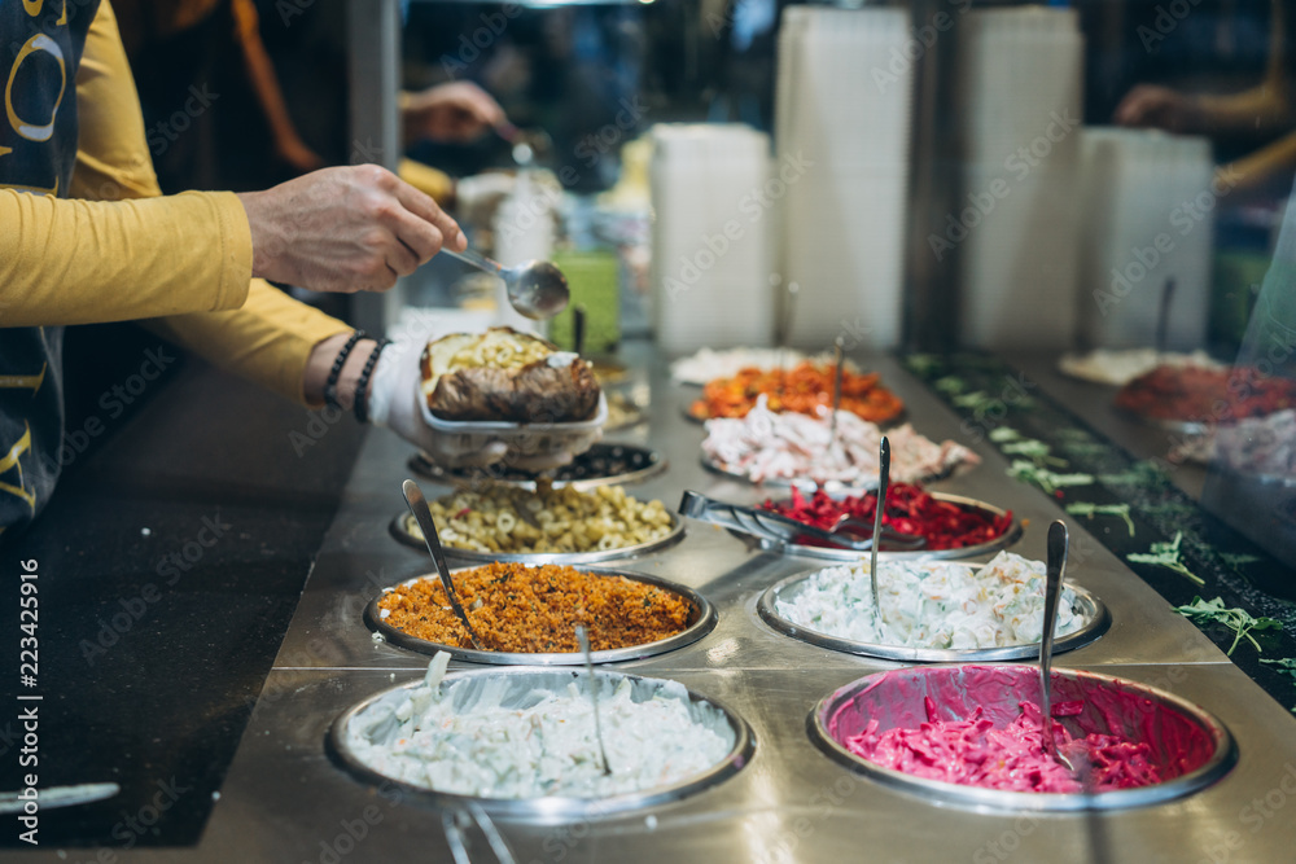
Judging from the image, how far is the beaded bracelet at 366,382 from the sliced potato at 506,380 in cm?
15.7 cm.
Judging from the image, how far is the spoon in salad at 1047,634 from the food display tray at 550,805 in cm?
30.4 cm.
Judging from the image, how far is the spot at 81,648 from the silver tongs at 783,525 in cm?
49.1 cm.
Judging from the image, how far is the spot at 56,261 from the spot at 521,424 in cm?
36.2 cm.
